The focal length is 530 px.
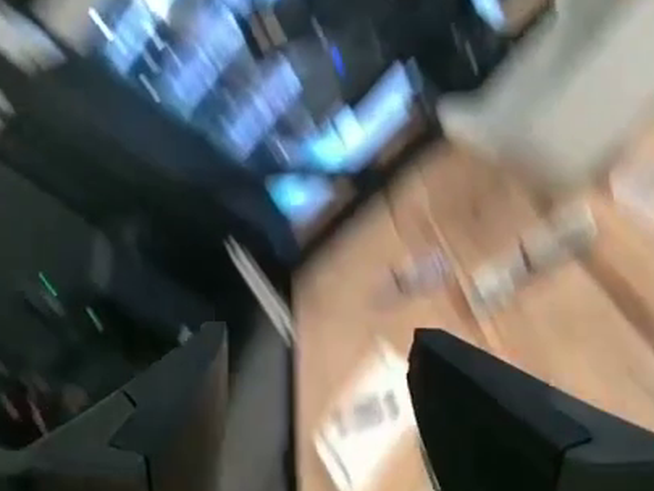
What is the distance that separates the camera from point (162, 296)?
33.83 inches

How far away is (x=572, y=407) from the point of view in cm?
7.1

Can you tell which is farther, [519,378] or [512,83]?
[512,83]

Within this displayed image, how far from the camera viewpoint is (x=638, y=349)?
33.0 centimetres

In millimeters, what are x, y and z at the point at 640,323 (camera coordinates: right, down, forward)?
(192, 48, 339)

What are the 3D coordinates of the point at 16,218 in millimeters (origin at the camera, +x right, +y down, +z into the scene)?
(-920, -79, 1463)

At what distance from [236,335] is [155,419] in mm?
799

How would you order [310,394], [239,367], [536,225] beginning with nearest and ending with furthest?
[536,225], [310,394], [239,367]

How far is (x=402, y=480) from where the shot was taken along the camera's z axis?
40.3 cm

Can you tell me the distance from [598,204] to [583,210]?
1.1cm

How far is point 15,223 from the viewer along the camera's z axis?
1.442 meters

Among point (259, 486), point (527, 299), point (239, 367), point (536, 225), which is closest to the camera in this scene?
point (527, 299)

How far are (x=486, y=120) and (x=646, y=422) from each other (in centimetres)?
31.0

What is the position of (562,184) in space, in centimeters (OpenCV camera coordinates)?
(19.8, -5.1, 46.5)

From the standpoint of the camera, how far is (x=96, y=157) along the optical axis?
65.7 centimetres

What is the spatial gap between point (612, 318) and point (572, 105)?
0.166m

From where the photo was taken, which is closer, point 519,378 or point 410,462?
point 519,378

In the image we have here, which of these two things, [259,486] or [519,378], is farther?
[259,486]

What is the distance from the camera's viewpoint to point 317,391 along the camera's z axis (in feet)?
1.852

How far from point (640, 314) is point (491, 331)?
10.9 centimetres

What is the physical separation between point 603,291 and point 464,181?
0.244 m

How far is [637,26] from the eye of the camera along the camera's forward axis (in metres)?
0.407

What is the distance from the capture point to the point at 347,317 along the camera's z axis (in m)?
0.611
